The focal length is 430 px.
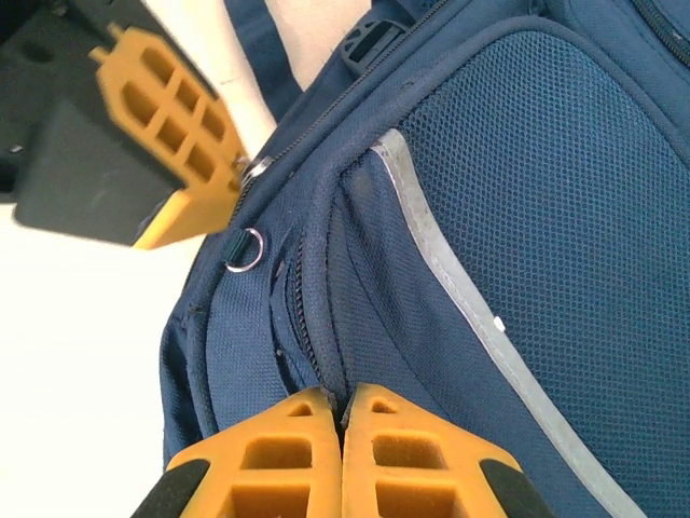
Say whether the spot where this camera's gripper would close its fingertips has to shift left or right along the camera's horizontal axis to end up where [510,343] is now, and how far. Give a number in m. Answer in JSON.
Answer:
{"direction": "right", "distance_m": 0.052}

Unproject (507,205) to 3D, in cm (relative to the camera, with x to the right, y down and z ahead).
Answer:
(5.3, -1.6, 13.5)

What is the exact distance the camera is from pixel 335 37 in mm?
261

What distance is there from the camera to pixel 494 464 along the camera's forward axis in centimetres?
6.2

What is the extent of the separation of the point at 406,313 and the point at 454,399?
0.033 metres

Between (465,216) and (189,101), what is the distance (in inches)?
3.73

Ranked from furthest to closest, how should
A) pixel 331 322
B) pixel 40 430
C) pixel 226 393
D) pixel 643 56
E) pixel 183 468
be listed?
pixel 40 430, pixel 643 56, pixel 226 393, pixel 331 322, pixel 183 468

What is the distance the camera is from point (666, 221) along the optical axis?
0.157 m

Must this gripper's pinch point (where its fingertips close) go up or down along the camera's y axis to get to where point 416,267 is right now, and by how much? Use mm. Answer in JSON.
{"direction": "up", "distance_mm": 31}

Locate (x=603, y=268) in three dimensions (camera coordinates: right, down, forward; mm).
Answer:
(89, 4, 144)

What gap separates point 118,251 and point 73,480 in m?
0.133

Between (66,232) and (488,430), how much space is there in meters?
0.145

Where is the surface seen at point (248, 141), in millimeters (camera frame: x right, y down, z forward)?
(-57, -70, 258)

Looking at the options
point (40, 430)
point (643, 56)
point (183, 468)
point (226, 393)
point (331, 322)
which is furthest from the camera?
point (40, 430)

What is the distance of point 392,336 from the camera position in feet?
0.399

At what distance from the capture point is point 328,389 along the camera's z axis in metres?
0.087

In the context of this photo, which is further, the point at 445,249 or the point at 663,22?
the point at 663,22

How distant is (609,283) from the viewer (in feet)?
0.475

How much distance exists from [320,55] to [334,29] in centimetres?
1.9

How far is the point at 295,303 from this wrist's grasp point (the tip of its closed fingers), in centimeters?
2.7

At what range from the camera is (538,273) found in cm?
13.7

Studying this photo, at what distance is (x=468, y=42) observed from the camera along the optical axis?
0.136 meters

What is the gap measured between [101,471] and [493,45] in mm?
287

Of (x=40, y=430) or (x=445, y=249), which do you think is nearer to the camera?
(x=445, y=249)

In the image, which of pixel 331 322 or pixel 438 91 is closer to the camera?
pixel 331 322

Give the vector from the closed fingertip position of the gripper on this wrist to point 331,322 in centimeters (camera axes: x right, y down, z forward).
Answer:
(-0.3, -1.9, 0.1)

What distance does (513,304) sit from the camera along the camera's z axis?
0.439 ft
